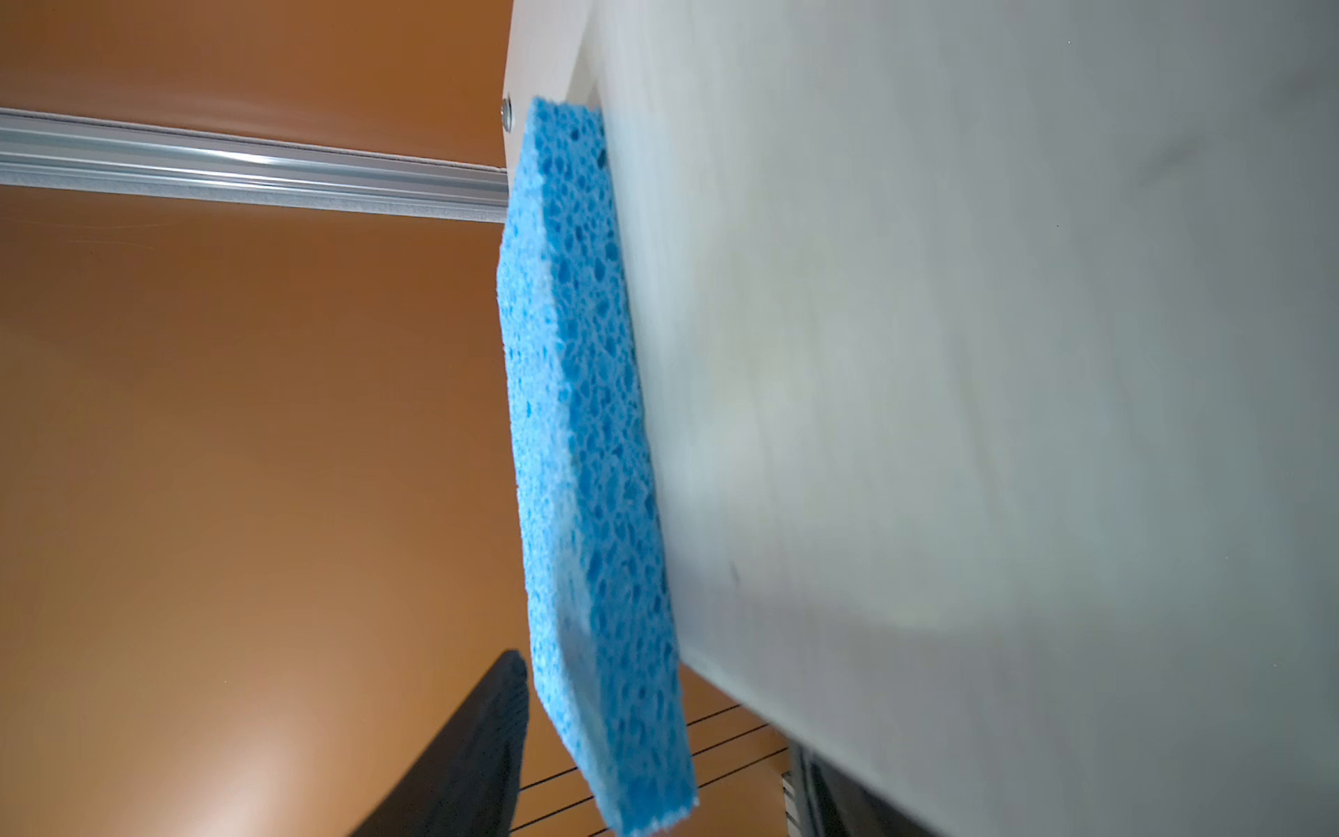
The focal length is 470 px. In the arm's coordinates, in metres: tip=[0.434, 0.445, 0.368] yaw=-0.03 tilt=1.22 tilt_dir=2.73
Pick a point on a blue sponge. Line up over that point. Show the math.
Blue sponge: pixel (602, 623)
Spot straight below the gripper: (648, 674)
Offset right in the image ~ 0.010 m, ignoring height (the point only appears left of the landing spot because of the viewpoint)
Offset up in the image ~ 0.019 m
Image right, in the arm's axes = (cos(yaw), sin(yaw)) = (cos(-0.03), sin(-0.03)) = (1.000, -0.030)
Image up, in the arm's axes = (-sin(yaw), cos(yaw)) = (0.030, 1.000)
Move = offset right * image right + offset up * image up = 0.010 * (1.000, -0.030) + 0.019 * (0.030, 1.000) = (0.011, 0.019) m
New position = tip + move = (0.434, 0.445) + (0.011, 0.019) = (0.445, 0.464) m
Length of the move = sqrt(0.011**2 + 0.019**2) = 0.022 m
Lined up to begin with (within 0.02 m)? 0.022 >= 0.02, so no
